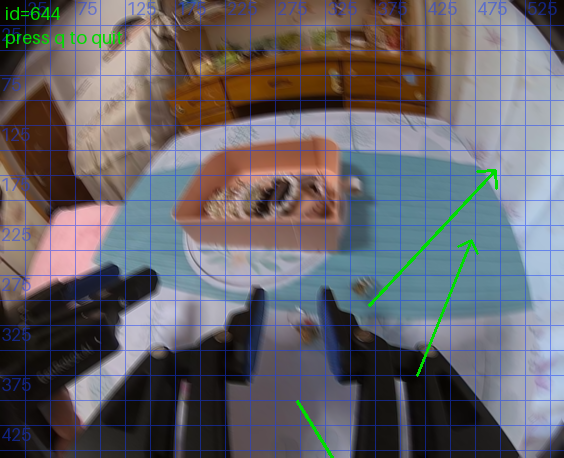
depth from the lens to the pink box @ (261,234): 199 millimeters
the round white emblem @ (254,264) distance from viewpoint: 212 millimeters
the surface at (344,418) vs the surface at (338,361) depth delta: 54 millimeters
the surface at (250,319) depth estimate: 89 millimeters
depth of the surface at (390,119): 330 millimeters
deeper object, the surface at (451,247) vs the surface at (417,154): the surface at (417,154)
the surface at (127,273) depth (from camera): 242 millimeters
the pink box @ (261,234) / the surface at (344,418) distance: 176 millimeters
